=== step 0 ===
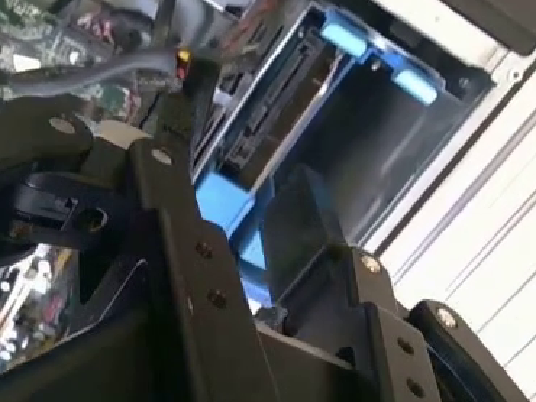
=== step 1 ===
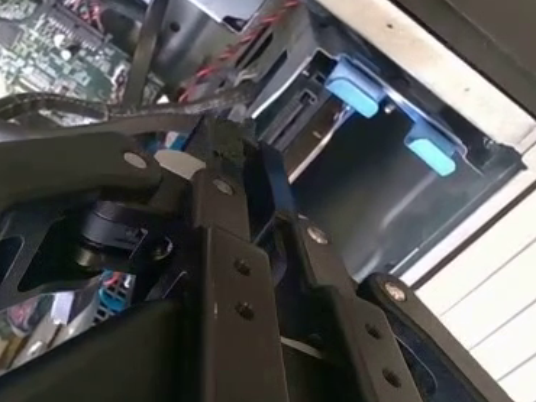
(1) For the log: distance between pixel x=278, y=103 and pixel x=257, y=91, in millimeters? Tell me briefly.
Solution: Around 22 mm, point to point.
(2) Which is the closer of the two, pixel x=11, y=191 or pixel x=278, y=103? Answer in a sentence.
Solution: The closer one is pixel x=11, y=191.
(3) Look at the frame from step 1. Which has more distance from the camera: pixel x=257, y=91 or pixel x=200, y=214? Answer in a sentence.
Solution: I'd go with pixel x=257, y=91.
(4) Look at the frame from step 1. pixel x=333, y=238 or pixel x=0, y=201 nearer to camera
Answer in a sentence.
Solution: Pretty sure it's pixel x=0, y=201.
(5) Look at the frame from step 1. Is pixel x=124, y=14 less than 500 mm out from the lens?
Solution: yes
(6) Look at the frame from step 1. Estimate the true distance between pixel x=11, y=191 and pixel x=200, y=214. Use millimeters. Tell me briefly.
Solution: Looks like 36 mm.
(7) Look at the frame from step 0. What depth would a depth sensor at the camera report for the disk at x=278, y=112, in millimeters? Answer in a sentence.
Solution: The depth is 217 mm.
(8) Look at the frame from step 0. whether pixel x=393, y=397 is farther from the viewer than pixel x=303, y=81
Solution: no
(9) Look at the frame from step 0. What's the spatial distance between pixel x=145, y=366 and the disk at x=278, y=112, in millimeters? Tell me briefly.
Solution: Looks like 155 mm.
